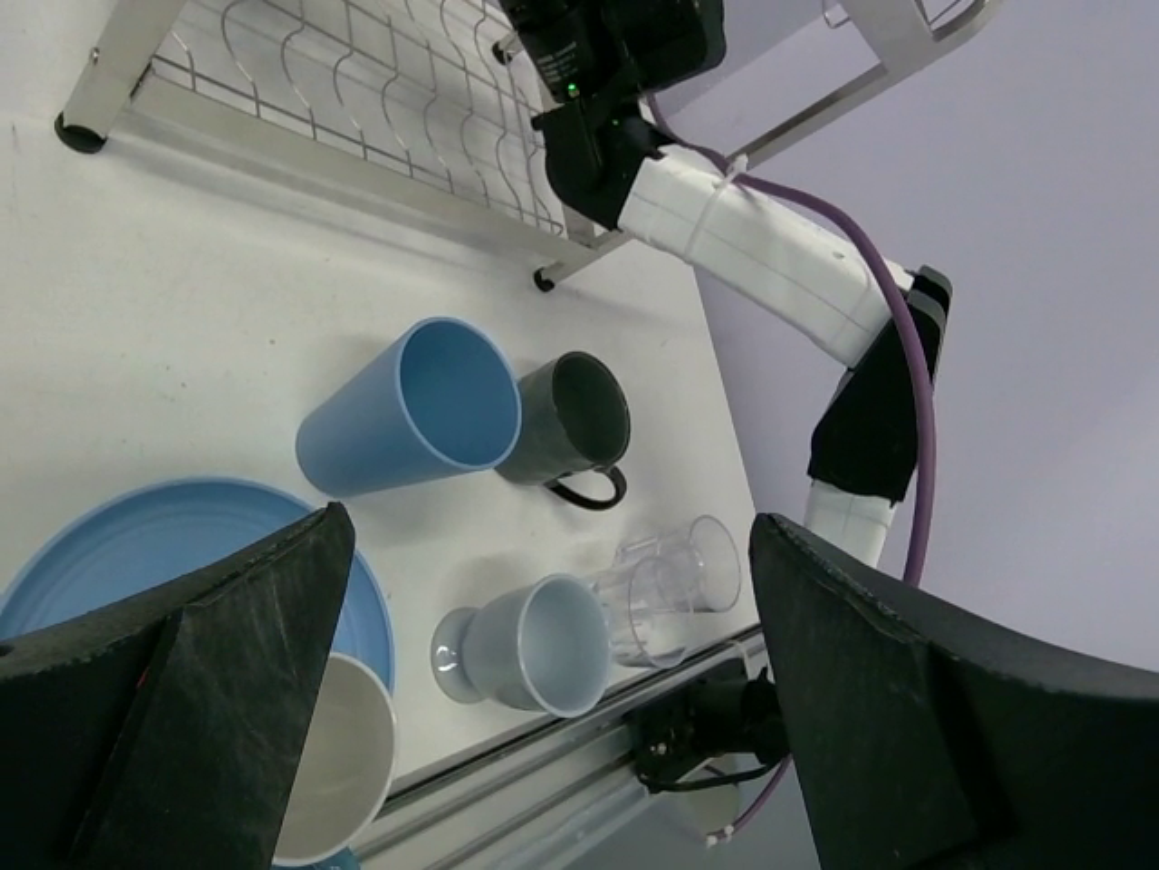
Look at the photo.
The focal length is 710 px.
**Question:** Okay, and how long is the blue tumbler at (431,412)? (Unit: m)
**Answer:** around 0.135 m

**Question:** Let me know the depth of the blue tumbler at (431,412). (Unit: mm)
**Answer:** around 447 mm

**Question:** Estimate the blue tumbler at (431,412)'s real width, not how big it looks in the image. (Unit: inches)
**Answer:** around 3.0 in

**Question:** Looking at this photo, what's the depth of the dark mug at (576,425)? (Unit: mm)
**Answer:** around 553 mm

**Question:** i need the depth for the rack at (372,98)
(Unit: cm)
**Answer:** around 57.1 cm

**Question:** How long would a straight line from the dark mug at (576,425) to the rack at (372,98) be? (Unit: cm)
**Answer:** around 31.3 cm

